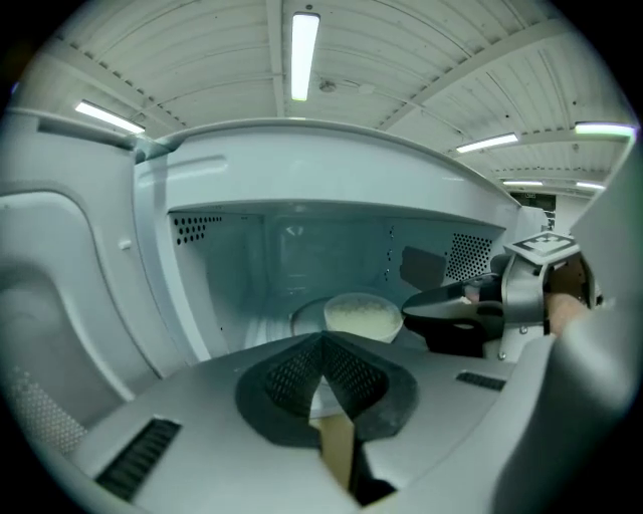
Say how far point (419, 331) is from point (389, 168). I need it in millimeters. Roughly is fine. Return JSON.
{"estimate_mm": 167}
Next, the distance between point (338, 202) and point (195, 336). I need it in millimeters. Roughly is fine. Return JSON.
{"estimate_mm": 117}
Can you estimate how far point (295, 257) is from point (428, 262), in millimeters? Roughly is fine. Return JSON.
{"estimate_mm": 267}
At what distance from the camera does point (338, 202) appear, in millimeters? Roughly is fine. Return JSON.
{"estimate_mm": 68}
